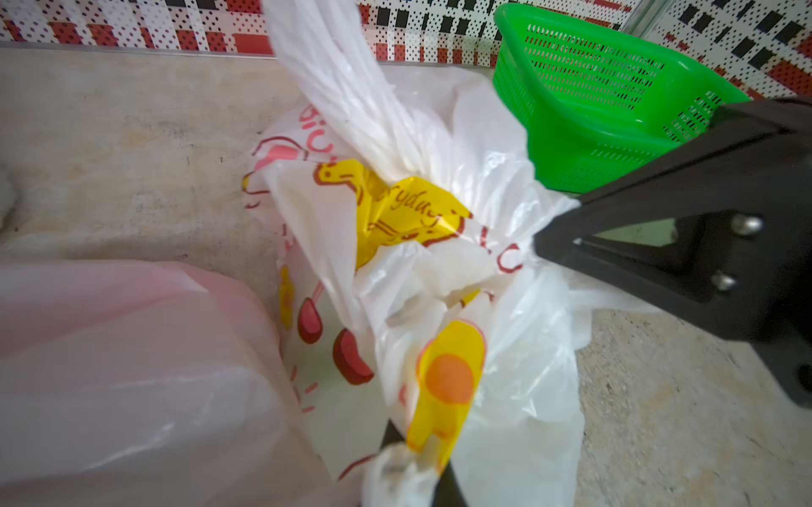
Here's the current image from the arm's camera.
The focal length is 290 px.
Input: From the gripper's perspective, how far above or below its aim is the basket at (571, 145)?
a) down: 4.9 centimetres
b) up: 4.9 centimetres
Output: b
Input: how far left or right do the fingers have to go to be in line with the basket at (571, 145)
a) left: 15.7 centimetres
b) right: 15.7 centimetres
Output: b
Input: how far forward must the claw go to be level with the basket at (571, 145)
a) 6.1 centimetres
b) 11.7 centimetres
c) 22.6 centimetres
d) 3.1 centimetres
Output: c
